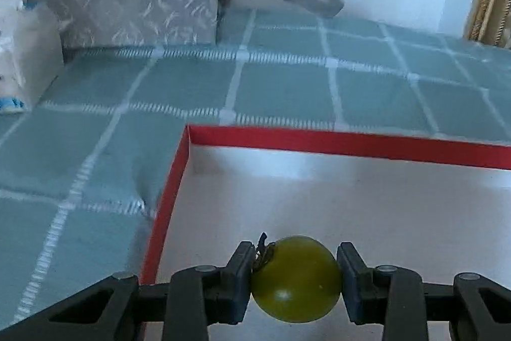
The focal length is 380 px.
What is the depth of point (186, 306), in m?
0.077
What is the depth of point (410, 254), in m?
0.201
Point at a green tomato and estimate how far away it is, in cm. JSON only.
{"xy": [298, 285], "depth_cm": 11.9}
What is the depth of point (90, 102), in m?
0.279
